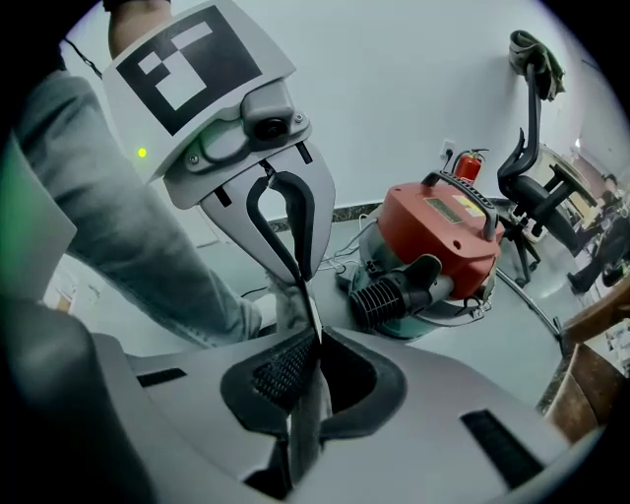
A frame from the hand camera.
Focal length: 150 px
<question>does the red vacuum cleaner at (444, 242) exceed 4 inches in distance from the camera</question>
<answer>Yes</answer>
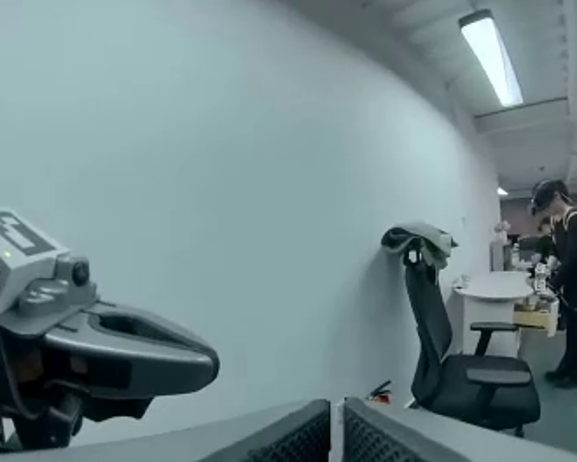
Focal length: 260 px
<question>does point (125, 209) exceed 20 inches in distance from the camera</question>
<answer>Yes</answer>
